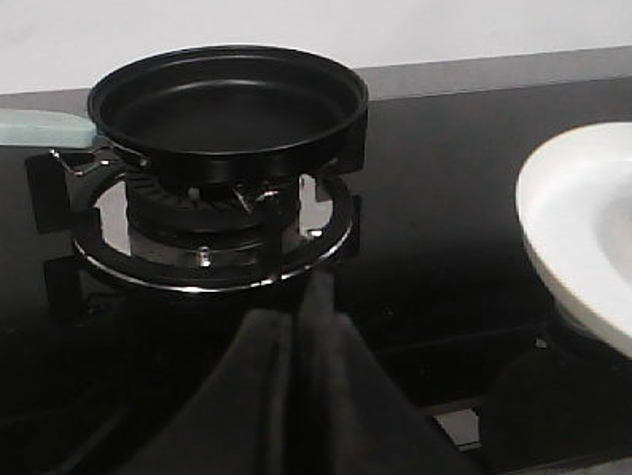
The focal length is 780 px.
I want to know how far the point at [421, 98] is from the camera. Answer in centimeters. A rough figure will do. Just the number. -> 70
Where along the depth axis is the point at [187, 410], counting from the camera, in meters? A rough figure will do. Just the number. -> 0.09
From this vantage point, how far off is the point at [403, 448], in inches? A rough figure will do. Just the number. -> 3
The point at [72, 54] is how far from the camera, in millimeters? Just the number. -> 697
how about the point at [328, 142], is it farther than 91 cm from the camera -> no
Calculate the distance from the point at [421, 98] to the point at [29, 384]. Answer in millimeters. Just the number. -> 450
